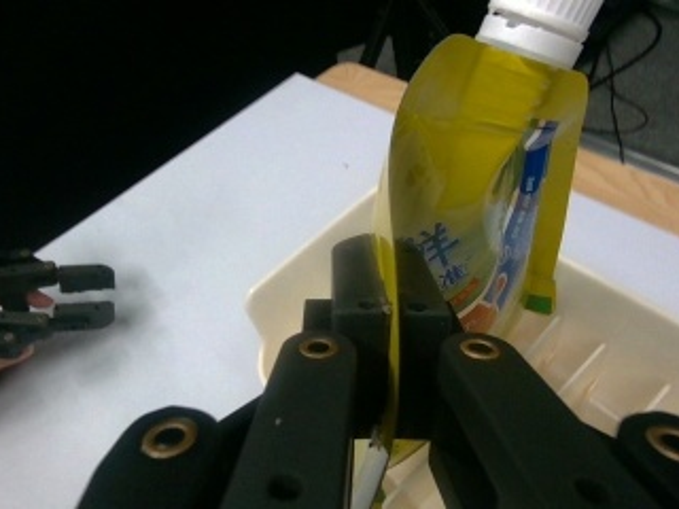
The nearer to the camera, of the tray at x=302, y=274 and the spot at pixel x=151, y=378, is the tray at x=302, y=274.
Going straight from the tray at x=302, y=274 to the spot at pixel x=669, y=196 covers 29 cm.
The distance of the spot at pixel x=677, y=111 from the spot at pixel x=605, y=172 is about 123 cm.
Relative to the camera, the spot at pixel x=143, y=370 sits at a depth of 35 cm.
